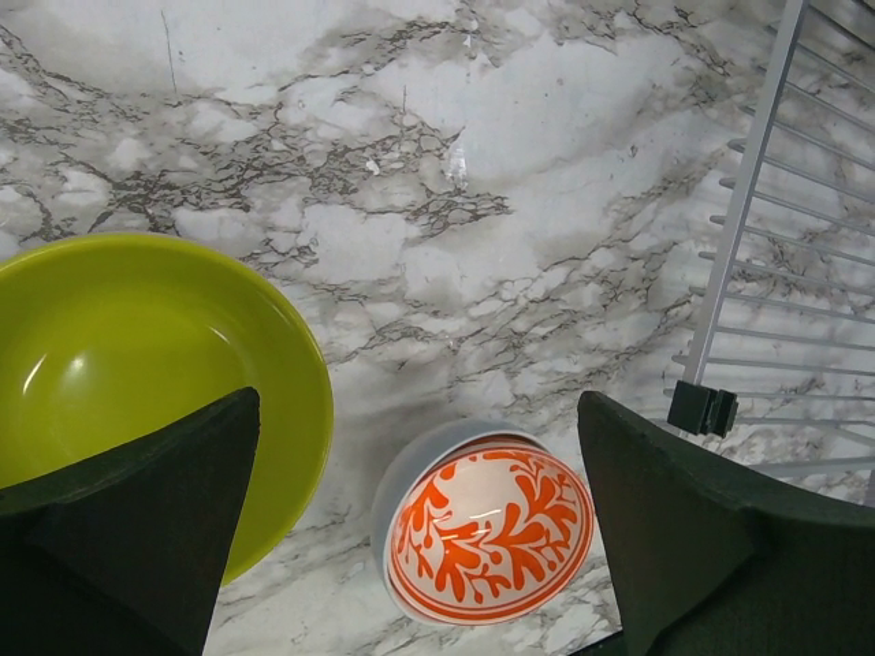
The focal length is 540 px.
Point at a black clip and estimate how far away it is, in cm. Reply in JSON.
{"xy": [703, 410], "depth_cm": 33.0}
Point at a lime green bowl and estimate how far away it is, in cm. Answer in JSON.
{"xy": [129, 331], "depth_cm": 18.6}
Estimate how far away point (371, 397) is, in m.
0.314
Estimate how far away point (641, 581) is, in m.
0.102
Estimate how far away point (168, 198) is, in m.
0.242
